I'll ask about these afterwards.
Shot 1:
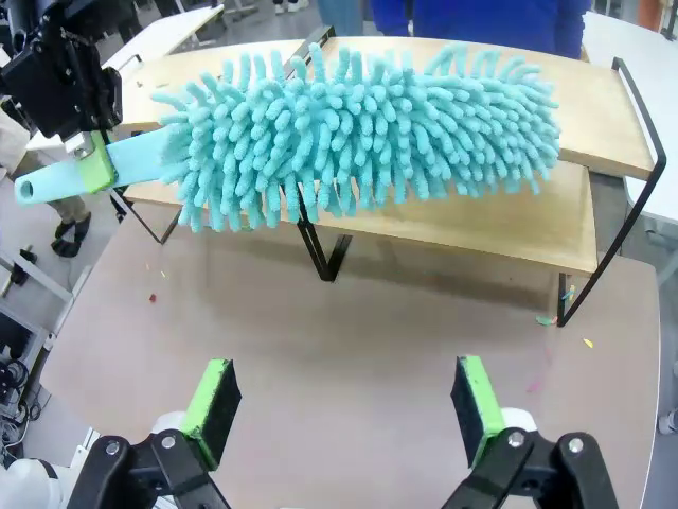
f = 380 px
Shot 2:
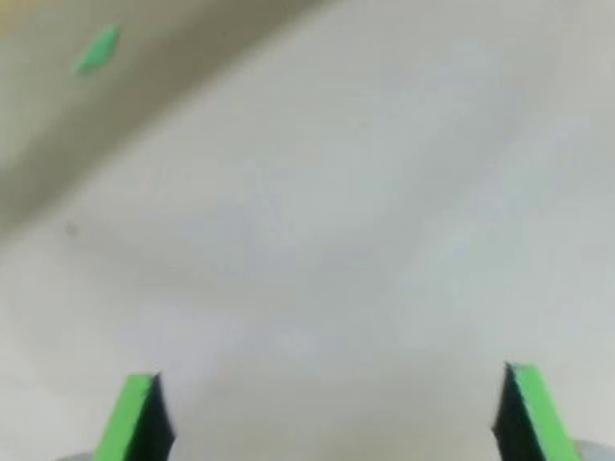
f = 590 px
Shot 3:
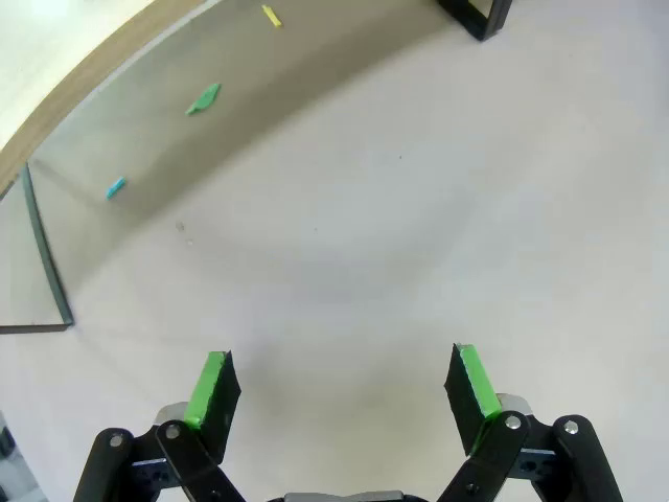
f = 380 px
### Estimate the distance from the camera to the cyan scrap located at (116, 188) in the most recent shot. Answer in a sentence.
The cyan scrap located at (116, 188) in the most recent shot has a depth from the camera of 26.4cm.

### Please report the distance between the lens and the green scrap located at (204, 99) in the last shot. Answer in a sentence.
The green scrap located at (204, 99) in the last shot has a depth from the camera of 26.2cm.

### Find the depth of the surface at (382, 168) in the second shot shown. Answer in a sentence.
Relative to the camera, the surface at (382, 168) in the second shot shown sits at a depth of 28.4cm.

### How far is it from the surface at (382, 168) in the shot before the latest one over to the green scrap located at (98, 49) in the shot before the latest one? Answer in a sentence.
A string stretched from the surface at (382, 168) in the shot before the latest one to the green scrap located at (98, 49) in the shot before the latest one would measure 17.3cm.

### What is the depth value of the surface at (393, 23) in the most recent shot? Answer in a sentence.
The estimated depth of the surface at (393, 23) in the most recent shot from the camera is 24.9cm.

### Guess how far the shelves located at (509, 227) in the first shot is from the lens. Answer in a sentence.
As far as I can tell, the shelves located at (509, 227) in the first shot is 46.4cm from the camera.

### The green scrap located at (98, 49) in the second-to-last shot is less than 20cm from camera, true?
no

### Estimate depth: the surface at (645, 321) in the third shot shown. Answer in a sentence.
The surface at (645, 321) in the third shot shown lies at roughly 20.8cm from the camera.

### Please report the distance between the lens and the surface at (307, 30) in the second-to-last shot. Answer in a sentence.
From where the picture was taken, the surface at (307, 30) in the second-to-last shot is about 29.6cm away.

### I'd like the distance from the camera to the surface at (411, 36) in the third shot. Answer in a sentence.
The depth of the surface at (411, 36) in the third shot is 24.6cm.

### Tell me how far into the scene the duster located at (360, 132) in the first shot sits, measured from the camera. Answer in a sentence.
The camera is separated from the duster located at (360, 132) in the first shot by 21.0cm.

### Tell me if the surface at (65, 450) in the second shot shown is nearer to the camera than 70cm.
yes

